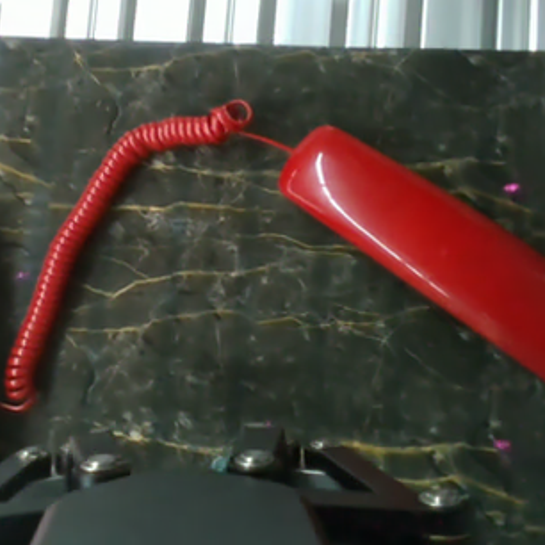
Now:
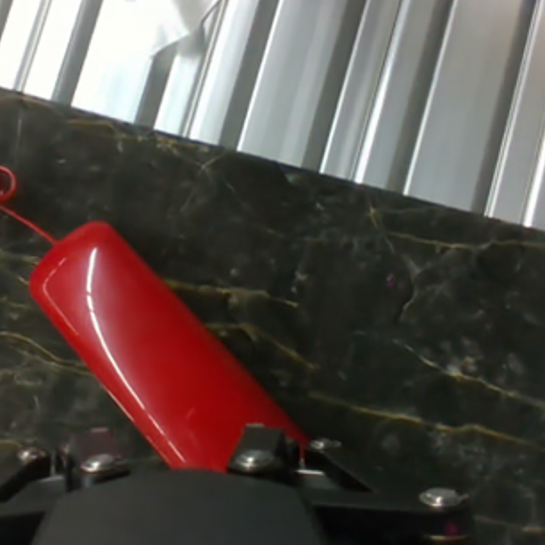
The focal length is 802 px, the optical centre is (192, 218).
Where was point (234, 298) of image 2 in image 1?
[447, 168]
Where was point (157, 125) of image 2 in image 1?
[348, 43]
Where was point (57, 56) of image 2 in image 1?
[254, 8]
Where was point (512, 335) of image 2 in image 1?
out of view
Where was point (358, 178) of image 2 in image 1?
[532, 47]
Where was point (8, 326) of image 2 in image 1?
[264, 229]
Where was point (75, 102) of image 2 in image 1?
[277, 41]
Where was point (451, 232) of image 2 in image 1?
out of view
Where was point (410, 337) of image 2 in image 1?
out of view
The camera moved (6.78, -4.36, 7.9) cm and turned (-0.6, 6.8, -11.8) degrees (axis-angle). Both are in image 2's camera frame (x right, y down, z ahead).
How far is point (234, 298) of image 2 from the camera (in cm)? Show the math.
Same point in image 1: (447, 168)
Lens distortion: small
Without the rotation = (447, 168) rotated by (0.6, -6.8, 11.8) degrees = (352, 203)
Disparity in x = 352 - 234 = 118 px
Pixels from centre = 352 - 192 = 160 px
Depth = (focal length · move right - pixels from centre · move ahead) / disparity = (802 · 6.78 - 160 · 7.9) / 118 = (5437.56 - 1264) / 118 = 4173.56 / 118 = 35.4 cm
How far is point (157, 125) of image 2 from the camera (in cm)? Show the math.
Same point in image 1: (348, 43)
Lens distortion: small
Without the rotation = (348, 43) rotated by (0.6, -6.8, 11.8) degrees = (284, 63)
Disparity in x = 284 - 157 = 127 px
Pixels from centre = 284 - 192 = 92 px
Depth = (focal length · move right - pixels from centre · move ahead) / disparity = (802 · 6.78 - 92 · 7.9) / 127 = (5437.56 - 726.8) / 127 = 4710.76 / 127 = 37.1 cm
